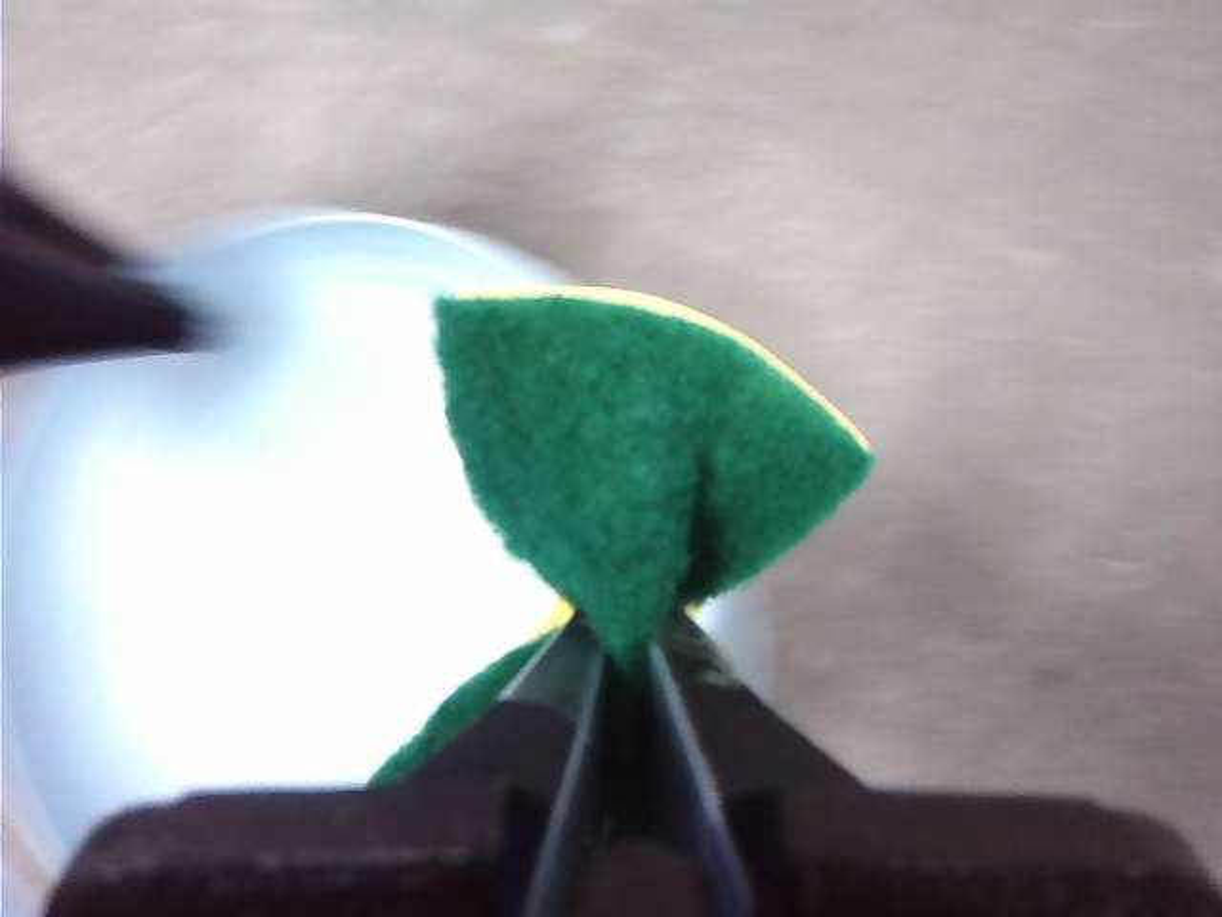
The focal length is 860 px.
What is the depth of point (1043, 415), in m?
0.310
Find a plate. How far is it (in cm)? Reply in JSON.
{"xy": [247, 554], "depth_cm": 27.2}
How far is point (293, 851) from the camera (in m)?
0.053
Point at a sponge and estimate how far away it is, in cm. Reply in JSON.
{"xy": [631, 449], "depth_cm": 11.8}
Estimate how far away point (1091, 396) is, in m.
0.311
